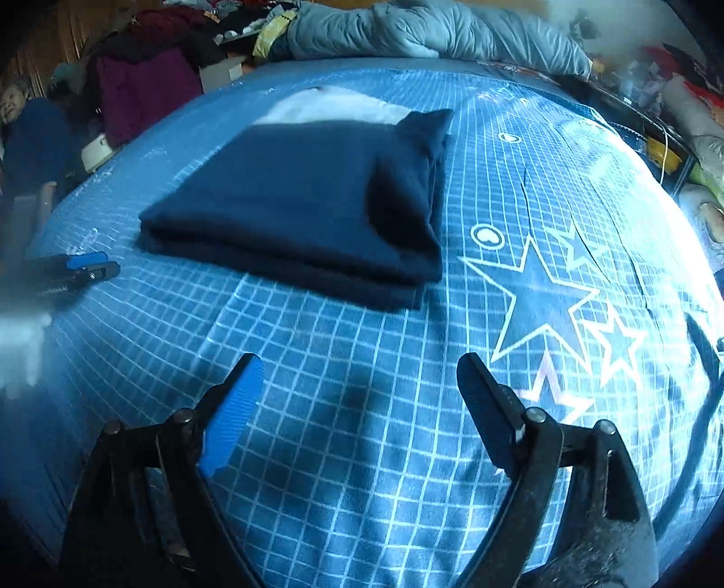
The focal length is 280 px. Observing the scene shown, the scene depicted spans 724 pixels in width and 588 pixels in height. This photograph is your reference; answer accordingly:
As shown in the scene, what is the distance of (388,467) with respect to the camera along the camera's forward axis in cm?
12.2

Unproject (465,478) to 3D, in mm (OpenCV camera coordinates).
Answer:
(56, 98, 113)

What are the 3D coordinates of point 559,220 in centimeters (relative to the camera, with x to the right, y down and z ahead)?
(20.6, -7.2, 22.3)

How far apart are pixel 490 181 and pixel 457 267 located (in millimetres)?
143

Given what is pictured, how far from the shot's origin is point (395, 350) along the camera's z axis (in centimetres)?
15.9

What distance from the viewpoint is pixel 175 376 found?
0.156 meters

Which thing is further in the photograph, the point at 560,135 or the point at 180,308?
the point at 560,135

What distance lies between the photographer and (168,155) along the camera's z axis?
0.400 meters

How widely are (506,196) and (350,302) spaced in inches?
7.76

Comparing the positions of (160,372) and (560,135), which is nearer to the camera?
(160,372)

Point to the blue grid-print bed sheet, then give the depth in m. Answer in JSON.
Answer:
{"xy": [362, 407], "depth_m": 0.141}

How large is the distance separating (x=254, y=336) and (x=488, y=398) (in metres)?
0.142

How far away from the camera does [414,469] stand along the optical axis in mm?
120

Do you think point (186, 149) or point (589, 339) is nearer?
point (589, 339)

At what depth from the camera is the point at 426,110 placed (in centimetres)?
40.1

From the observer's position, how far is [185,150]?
397mm

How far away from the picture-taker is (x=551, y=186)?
26.0 centimetres

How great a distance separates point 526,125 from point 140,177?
725mm
